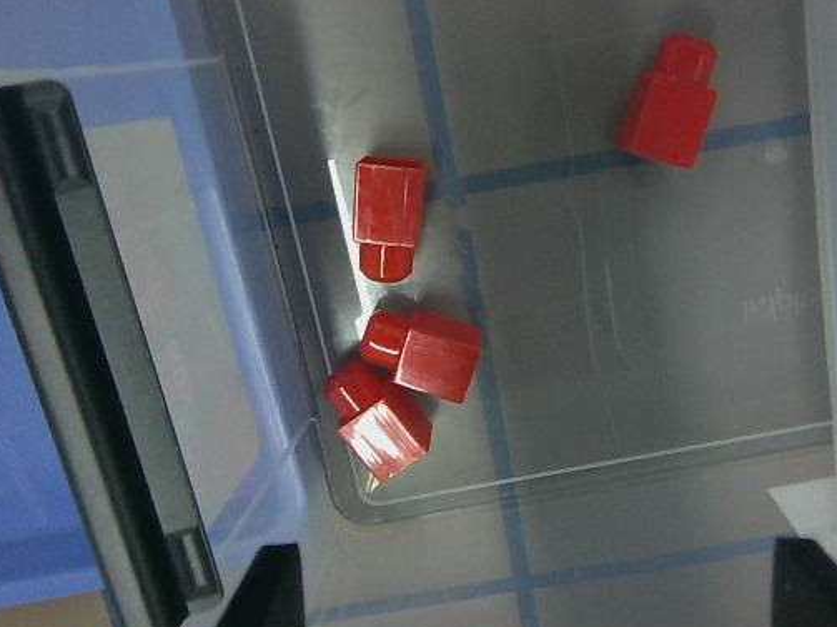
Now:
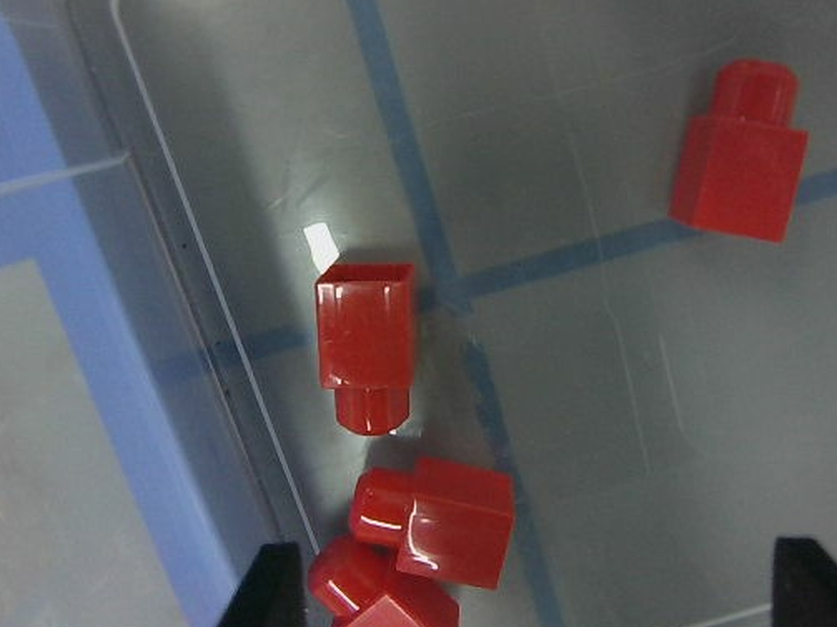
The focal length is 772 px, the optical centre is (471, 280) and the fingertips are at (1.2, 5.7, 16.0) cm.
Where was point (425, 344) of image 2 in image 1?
[427, 226]
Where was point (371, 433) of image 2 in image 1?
[383, 280]
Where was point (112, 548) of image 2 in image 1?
[207, 323]
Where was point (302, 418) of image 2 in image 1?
[330, 271]
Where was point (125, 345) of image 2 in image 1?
[213, 198]
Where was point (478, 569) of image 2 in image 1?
[450, 387]
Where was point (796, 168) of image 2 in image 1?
[707, 116]
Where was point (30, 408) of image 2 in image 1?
[167, 215]
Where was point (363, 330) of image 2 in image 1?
[387, 201]
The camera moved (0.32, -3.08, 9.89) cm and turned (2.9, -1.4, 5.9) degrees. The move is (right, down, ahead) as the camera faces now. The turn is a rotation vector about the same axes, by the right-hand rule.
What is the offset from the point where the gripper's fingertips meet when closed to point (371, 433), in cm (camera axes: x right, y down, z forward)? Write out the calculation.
In image 1: (383, 280)
Lens distortion: small
Corrected for the turn = (383, 280) rotated by (-2.9, 1.4, -5.9) degrees = (404, 327)
Shift in y = 327 - 433 = -106 px
Pixels from centre = 327 - 280 = 47 px
Depth = (focal length * move down - pixels from centre * move ahead) / shift = (772 * (-3.08) - 47 * 9.89) / (-106) = (-2377.76 - 464.83) / (-106) = -2842.59 / (-106) = 26.8 cm
Right of the camera = (x - centre x) * depth / focal length = (371 - 471) * 26.8 / 772 = -3.5 cm
Down from the camera = (y - centre y) * depth / focal length = (433 - 280) * 26.8 / 772 = 5.3 cm
Offset = (right, down, depth) - fingertips = (-3.5, 5.3, 26.8) - (1.2, 5.7, 16.0) = (-4.7, -0.4, 10.8) cm
Between the fingers? no
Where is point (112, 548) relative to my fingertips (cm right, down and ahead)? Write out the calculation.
In image 1: (207, 323)
Lens distortion: small
Corrected for the turn = (207, 323) rotated by (-2.9, 1.4, -5.9) degrees = (234, 388)
Shift in y = 388 - 548 = -160 px
Pixels from centre = 388 - 280 = 108 px
Depth = (focal length * move down - pixels from centre * move ahead) / shift = (772 * (-3.08) - 108 * 9.89) / (-160) = (-2377.76 - 1068.12) / (-160) = -3445.88 / (-160) = 21.5 cm
Right of the camera = (x - centre x) * depth / focal length = (112 - 471) * 21.5 / 772 = -10.0 cm
Down from the camera = (y - centre y) * depth / focal length = (548 - 280) * 21.5 / 772 = 7.5 cm
Offset = (right, down, depth) - fingertips = (-10.0, 7.5, 21.5) - (1.2, 5.7, 16.0) = (-11.2, 1.8, 5.5) cm
Between the fingers? no
